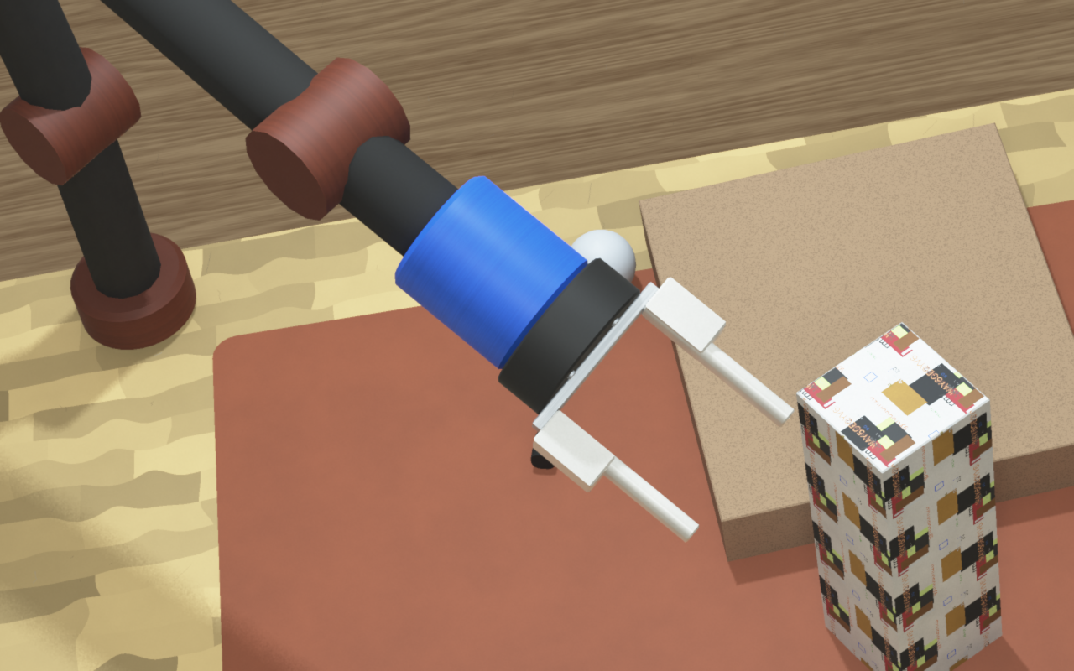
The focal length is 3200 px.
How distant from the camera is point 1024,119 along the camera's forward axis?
201.4cm

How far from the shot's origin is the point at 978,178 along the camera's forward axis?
193.2 centimetres

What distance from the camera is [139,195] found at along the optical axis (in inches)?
115.72

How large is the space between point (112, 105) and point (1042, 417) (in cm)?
56.5

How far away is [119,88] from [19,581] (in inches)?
11.68

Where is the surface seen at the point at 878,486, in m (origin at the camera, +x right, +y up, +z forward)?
(0.171, -0.076, 1.603)

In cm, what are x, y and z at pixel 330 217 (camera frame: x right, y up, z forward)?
(-18.6, 10.6, 288.8)

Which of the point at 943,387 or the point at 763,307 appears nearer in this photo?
the point at 943,387

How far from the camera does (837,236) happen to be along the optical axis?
6.293 ft

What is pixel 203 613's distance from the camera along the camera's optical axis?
1.856 m

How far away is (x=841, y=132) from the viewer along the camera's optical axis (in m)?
2.029

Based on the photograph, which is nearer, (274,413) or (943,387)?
(943,387)

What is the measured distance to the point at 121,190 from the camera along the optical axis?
1.916 m

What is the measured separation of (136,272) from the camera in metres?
1.963

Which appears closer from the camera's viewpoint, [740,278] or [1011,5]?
[740,278]

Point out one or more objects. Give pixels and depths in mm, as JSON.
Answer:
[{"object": "box", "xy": [903, 506], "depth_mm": 1620}]

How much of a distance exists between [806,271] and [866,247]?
0.039 meters

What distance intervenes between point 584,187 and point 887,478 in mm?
487
